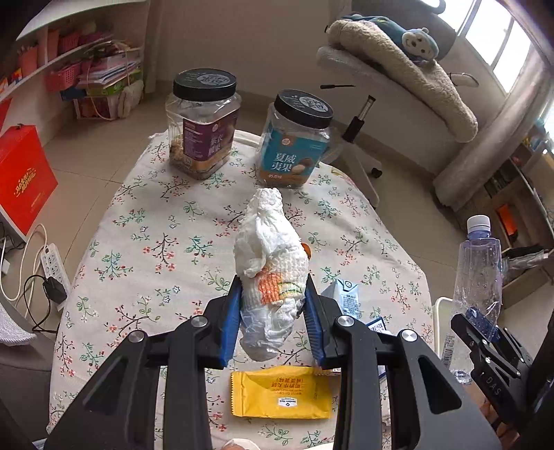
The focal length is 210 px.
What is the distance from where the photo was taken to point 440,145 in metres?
1.065

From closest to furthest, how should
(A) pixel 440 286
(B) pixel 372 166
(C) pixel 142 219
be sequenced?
(C) pixel 142 219, (A) pixel 440 286, (B) pixel 372 166

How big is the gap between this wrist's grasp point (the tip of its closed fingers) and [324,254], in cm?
22.4

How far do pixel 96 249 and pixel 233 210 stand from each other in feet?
0.729

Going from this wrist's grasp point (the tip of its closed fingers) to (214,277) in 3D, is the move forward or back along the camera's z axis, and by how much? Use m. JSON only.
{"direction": "forward", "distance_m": 0.134}

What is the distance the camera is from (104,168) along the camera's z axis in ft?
1.970

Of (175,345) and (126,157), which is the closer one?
(175,345)

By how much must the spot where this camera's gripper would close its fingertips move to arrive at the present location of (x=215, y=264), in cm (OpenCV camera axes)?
(-7.6, 1.2, 14.3)

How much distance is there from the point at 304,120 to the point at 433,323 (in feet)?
1.533

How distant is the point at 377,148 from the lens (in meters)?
1.206

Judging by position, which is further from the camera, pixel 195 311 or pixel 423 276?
pixel 423 276

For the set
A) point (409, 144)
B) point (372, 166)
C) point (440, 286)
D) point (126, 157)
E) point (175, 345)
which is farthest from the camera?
point (409, 144)

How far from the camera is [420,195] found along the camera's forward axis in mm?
1143

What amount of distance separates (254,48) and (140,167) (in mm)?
944

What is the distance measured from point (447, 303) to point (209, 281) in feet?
1.748

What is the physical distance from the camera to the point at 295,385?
8.14 inches

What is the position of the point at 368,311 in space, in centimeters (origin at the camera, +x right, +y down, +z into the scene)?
(15.3, 13.1, 29.8)

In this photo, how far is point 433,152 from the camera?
3.693ft

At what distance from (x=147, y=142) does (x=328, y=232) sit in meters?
0.813

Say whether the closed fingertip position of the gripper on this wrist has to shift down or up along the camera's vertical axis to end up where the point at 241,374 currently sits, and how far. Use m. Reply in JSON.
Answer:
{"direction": "down", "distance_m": 0.133}

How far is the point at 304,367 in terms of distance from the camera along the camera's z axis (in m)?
0.223

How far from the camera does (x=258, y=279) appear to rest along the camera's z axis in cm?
10.0

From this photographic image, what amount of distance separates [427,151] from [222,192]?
1500 millimetres

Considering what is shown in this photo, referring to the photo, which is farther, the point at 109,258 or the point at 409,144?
the point at 409,144

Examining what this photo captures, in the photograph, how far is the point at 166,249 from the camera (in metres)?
0.265

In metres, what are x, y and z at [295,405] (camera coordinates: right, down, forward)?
(0.028, 0.208, 0.187)

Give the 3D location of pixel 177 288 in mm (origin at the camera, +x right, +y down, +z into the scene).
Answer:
(-119, 74, 242)
